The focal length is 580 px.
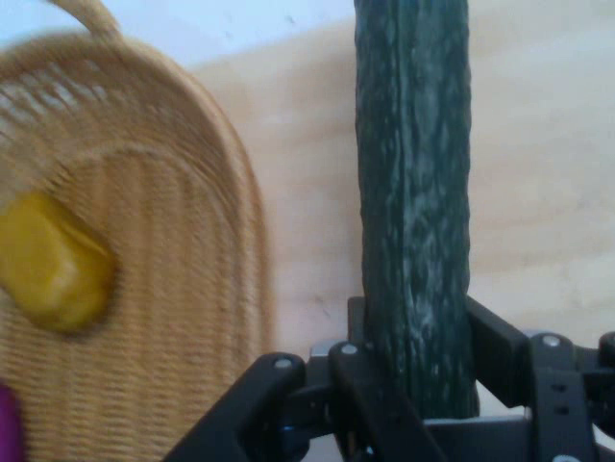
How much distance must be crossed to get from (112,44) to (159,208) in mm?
101

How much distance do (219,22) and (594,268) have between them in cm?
27.5

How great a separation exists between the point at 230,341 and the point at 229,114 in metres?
0.14

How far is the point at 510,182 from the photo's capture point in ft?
1.04

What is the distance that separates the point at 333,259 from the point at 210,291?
7.7 centimetres

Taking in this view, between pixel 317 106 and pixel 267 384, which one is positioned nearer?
pixel 267 384

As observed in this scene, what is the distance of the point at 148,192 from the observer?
37.5cm

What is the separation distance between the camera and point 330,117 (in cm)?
35.5

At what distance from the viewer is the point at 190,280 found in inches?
14.00

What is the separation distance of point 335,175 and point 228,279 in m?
0.09

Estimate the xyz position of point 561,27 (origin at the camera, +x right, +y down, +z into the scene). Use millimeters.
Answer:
(141, -113, 326)

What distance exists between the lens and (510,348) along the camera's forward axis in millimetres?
138

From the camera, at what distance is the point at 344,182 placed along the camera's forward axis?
1.130 ft

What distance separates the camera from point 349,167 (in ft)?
1.13

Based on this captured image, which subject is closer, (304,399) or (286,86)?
(304,399)

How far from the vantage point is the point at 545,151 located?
316 mm

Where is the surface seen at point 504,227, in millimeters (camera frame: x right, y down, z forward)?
(105, -1, 314)

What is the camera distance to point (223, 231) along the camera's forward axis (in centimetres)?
35.5

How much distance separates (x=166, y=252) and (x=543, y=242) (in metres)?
0.22

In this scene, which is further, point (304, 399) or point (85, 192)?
point (85, 192)

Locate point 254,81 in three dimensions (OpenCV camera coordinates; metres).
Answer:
(-0.035, -0.096, 0.375)
